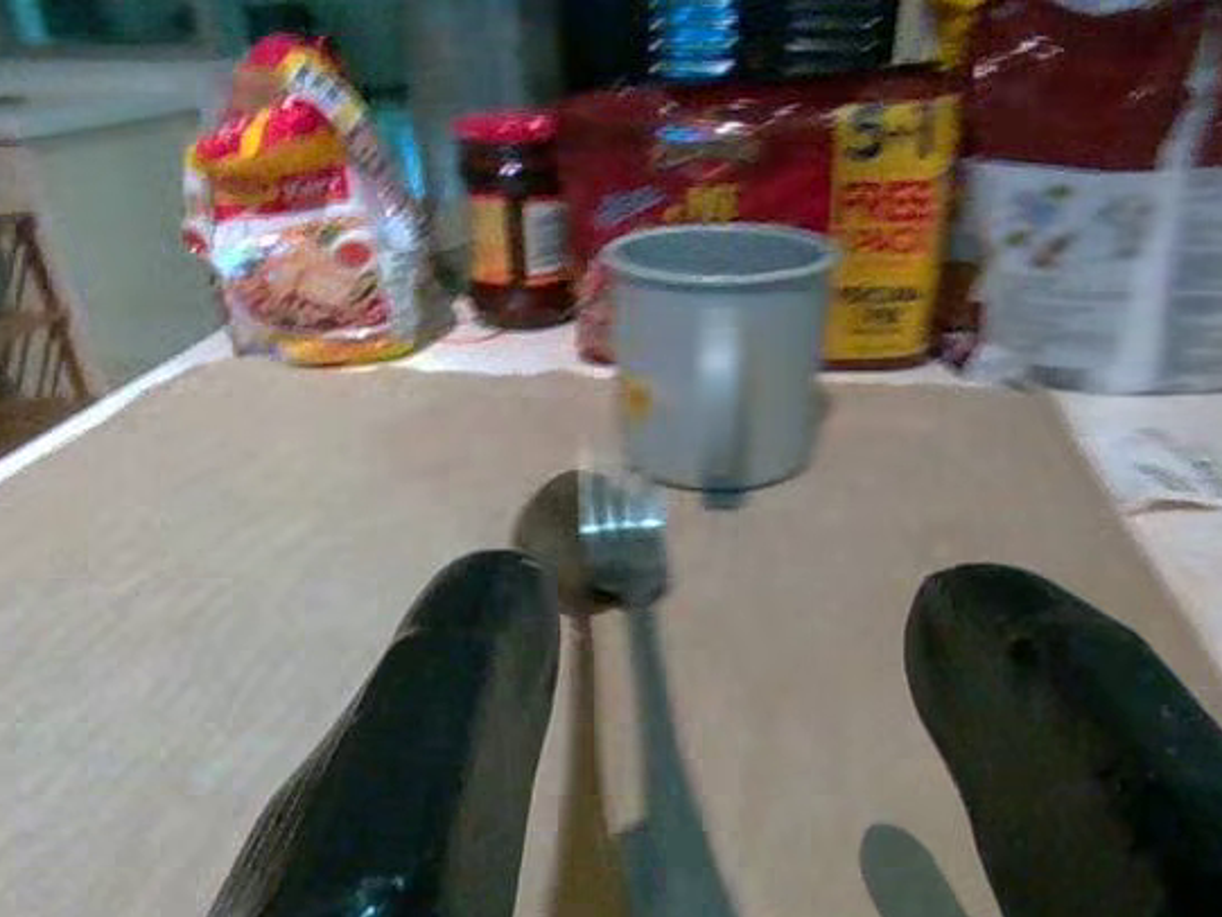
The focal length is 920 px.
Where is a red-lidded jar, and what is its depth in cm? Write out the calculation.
Position in the image: (509, 147)
Edges: (504, 110), (525, 326)
Size in pixels = √((525 - 504)² + (326 - 110)²) = 217 px
Actual size ≈ 10.9 cm
Distance = focal length × actual size / size in pixels = 920 × 10.9 / 217 = 46.2 cm
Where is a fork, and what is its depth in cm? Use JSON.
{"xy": [683, 915], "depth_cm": 17.6}
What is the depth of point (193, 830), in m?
0.198
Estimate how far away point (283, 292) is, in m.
0.433
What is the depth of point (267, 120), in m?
0.410
